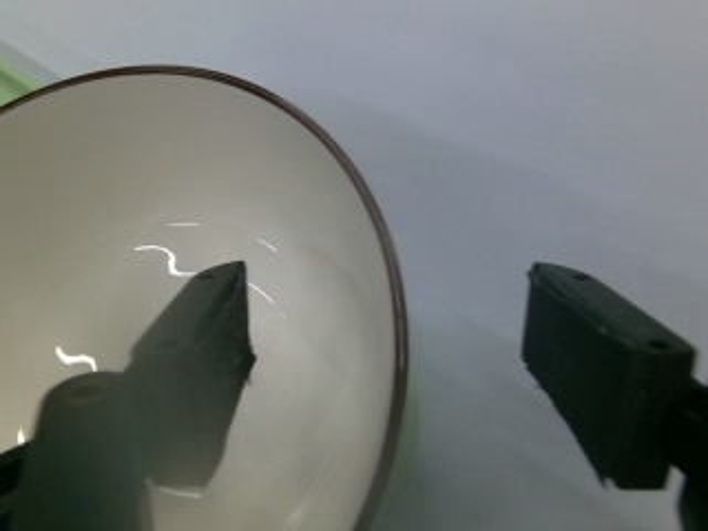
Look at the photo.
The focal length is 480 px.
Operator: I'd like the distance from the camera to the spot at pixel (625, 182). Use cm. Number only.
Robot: 14.0
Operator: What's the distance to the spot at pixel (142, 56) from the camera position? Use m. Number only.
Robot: 0.193
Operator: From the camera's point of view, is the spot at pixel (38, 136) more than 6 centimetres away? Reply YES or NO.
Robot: YES
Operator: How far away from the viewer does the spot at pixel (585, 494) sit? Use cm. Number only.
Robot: 11.4
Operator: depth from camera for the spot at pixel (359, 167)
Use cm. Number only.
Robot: 15.8
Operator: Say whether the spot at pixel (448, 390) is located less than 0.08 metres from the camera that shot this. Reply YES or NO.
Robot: NO
